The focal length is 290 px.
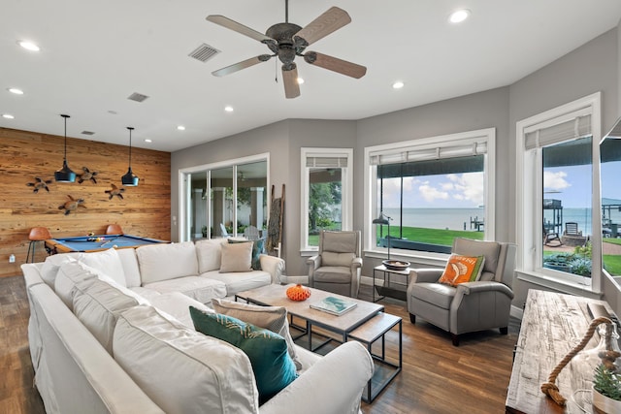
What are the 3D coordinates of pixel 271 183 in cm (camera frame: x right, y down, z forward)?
(-71, -42, 525)

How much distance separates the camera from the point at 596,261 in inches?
101

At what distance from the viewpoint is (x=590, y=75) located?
8.70 ft

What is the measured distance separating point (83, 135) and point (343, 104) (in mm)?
5449

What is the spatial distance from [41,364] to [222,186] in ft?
16.4

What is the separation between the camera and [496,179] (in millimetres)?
3725

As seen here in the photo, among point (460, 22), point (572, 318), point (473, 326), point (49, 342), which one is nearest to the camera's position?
point (49, 342)

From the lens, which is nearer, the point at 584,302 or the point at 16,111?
the point at 584,302

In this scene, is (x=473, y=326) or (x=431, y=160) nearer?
(x=473, y=326)

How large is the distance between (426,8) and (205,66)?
7.19 feet

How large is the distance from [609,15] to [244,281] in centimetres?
415

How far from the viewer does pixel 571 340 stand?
146 centimetres

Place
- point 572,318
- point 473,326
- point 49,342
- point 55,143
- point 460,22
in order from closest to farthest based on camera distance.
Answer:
1. point 49,342
2. point 572,318
3. point 460,22
4. point 473,326
5. point 55,143

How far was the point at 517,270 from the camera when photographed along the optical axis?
3426 mm

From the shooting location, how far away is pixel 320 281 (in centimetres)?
394

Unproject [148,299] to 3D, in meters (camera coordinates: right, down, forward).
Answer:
(-1.48, 0.85, 2.68)

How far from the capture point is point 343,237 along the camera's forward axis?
443cm

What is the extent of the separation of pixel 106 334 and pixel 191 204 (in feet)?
22.1

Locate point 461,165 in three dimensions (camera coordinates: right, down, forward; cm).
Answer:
(216, -60, 418)

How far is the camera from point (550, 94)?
9.98ft

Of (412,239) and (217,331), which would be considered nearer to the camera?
(217,331)

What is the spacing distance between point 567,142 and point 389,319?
2.68 m

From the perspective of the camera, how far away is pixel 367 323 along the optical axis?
2283mm
